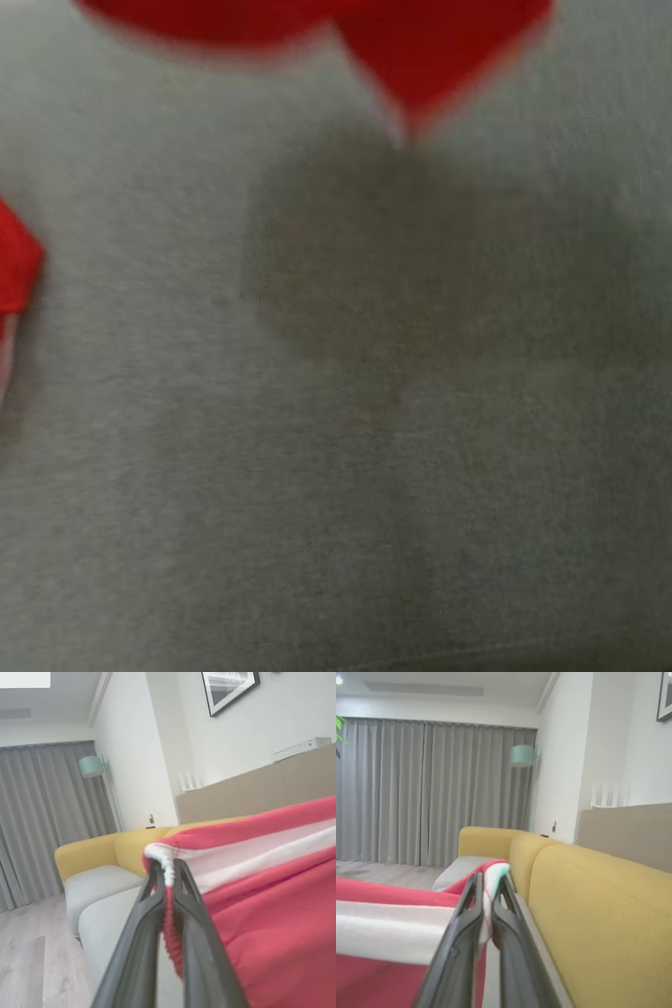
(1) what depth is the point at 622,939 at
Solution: Approximately 0.49m.
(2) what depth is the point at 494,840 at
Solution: Approximately 2.78m.
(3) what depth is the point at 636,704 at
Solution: Approximately 1.59m.
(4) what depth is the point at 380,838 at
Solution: Approximately 3.49m.
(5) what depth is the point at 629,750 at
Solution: Approximately 1.63m.
